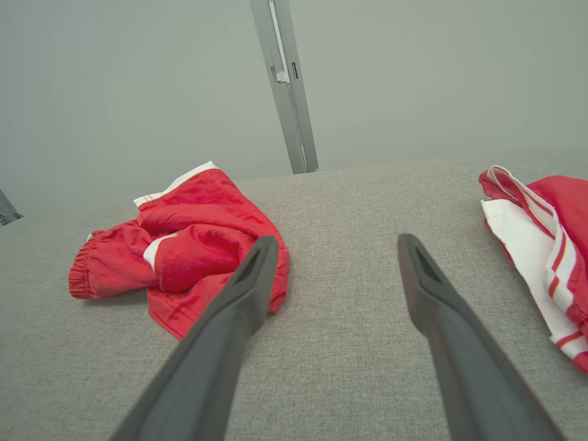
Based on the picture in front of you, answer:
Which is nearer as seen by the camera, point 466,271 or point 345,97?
point 466,271

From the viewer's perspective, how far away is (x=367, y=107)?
706mm

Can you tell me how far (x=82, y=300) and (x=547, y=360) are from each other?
39.0cm

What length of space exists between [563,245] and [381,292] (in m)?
0.13

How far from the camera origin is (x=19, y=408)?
232 millimetres

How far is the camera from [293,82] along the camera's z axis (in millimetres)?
709

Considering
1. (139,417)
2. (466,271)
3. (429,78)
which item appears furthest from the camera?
(429,78)

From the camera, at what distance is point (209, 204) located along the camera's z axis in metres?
0.35

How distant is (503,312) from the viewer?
0.20m

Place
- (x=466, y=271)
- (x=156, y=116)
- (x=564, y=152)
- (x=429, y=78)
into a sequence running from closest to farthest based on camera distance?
(x=466, y=271)
(x=564, y=152)
(x=429, y=78)
(x=156, y=116)

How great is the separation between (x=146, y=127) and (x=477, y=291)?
2.805 feet

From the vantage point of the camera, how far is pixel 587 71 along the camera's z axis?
22.37 inches

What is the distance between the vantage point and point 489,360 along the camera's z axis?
0.06m

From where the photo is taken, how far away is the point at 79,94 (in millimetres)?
807

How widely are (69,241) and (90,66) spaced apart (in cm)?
55.3

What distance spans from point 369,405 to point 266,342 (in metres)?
0.08

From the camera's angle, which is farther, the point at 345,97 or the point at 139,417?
the point at 345,97

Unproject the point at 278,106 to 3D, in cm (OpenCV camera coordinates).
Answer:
(-3.6, -27.6, 73.8)

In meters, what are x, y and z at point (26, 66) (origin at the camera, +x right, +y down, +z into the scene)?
(-0.674, -0.388, 0.792)

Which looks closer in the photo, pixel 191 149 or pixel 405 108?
pixel 405 108

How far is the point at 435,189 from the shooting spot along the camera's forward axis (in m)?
0.35

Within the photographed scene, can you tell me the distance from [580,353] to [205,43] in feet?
2.63

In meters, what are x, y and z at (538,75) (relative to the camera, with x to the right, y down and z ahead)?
(0.537, -0.321, 0.595)
